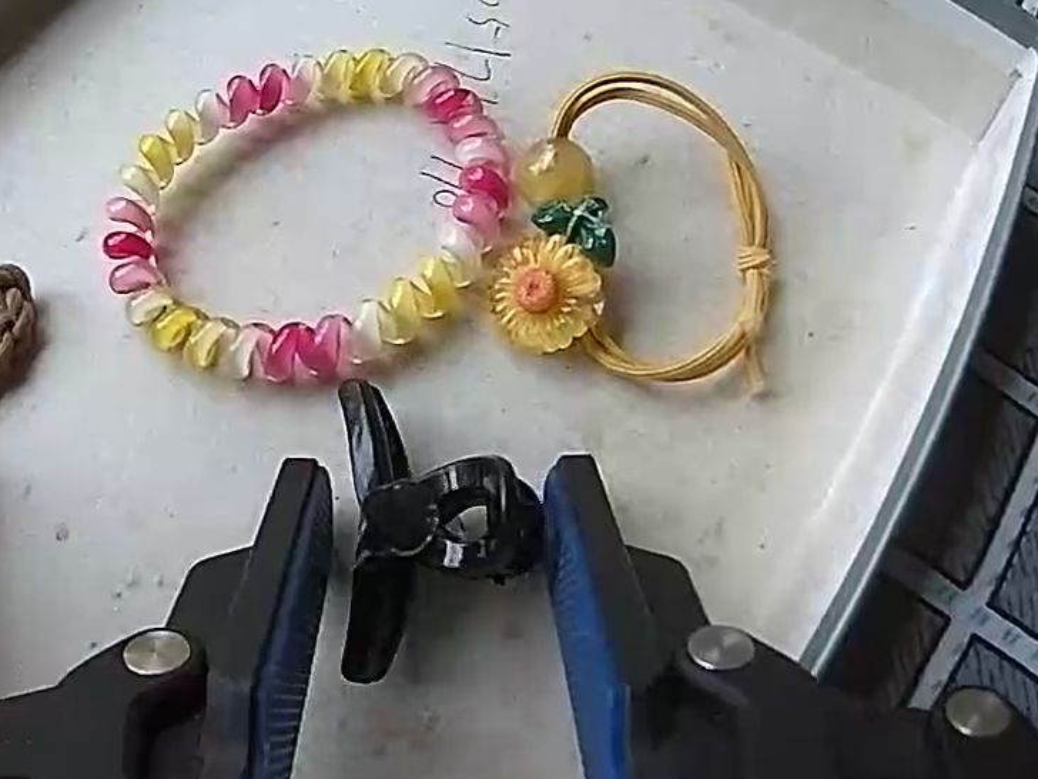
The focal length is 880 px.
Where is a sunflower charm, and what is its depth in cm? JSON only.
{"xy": [545, 293], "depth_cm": 13.6}
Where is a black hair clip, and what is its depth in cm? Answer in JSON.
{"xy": [458, 518], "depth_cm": 11.2}
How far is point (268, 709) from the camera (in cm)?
7.6
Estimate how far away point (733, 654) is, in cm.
7.5
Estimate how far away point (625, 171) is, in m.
0.158
